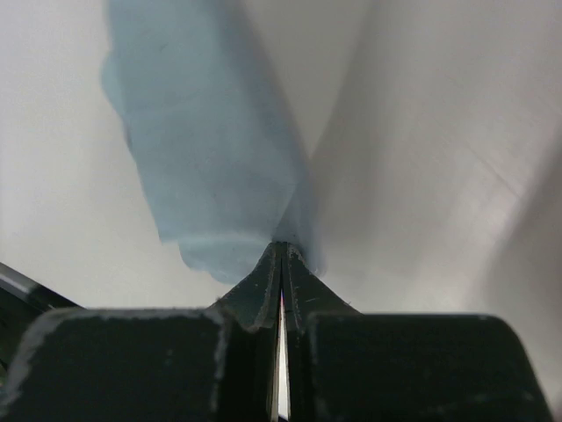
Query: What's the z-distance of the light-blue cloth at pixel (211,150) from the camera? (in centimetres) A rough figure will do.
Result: roughly 14 centimetres
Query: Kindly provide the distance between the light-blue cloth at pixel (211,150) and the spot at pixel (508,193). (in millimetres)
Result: roughly 114 millimetres
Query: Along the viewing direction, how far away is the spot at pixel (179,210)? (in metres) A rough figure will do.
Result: roughly 0.16 metres
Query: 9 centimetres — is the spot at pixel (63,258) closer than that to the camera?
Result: no
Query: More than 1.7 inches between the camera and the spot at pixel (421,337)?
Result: no
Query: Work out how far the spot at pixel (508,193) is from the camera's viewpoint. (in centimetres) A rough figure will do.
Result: roughly 11 centimetres
